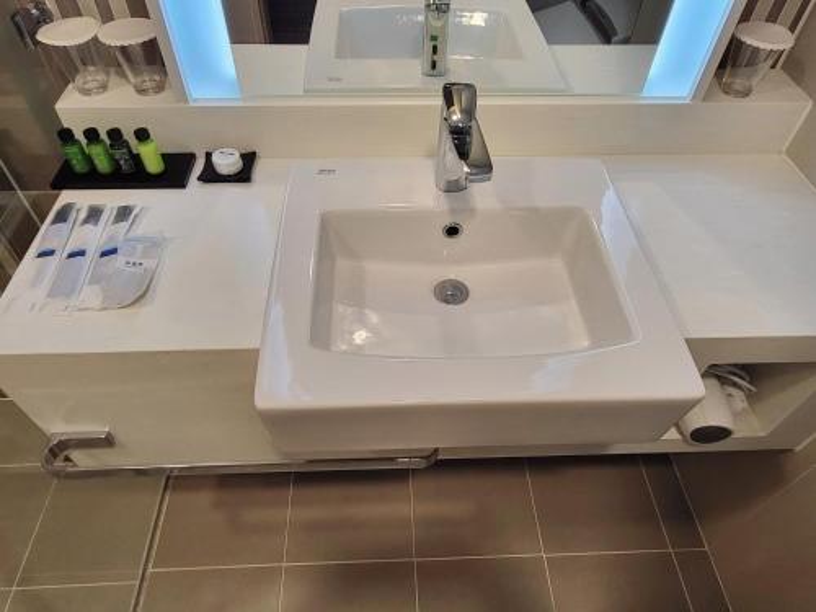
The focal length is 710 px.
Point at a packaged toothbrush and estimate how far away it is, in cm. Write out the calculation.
Location: (75, 260)
Opposite edges: (53, 310), (100, 206)
Size in pixels = √((100 − 53)² + (310 − 206)²) = 114 px
Physical size ≈ 16.4 cm
Depth = focal length × physical size ÷ size in pixels = 710 × 16.4 ÷ 114 = 102.1 cm
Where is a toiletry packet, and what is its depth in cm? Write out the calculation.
Location: (131, 271)
Opposite edges: (105, 309), (155, 235)
Size in pixels = √((155 − 105)² + (309 − 235)²) = 89 px
Physical size ≈ 12.6 cm
Depth = focal length × physical size ÷ size in pixels = 710 × 12.6 ÷ 89 = 100.5 cm
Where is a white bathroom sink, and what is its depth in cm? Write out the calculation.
Location: (465, 312)
Opposite edges: (270, 302), (674, 325)
Size in pixels = √((674 − 270)² + (325 − 302)²) = 405 px
Physical size ≈ 57.4 cm
Depth = focal length × physical size ÷ size in pixels = 710 × 57.4 ÷ 405 = 100.6 cm
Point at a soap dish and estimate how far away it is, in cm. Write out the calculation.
Location: (229, 178)
Opposite edges: (198, 177), (253, 167)
Size in pixels = √((253 − 198)² + (177 − 167)²) = 56 px
Physical size ≈ 9.1 cm
Depth = focal length × physical size ÷ size in pixels = 710 × 9.1 ÷ 56 = 115.4 cm
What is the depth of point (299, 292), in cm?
92.4
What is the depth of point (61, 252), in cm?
103.2
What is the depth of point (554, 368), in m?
0.856
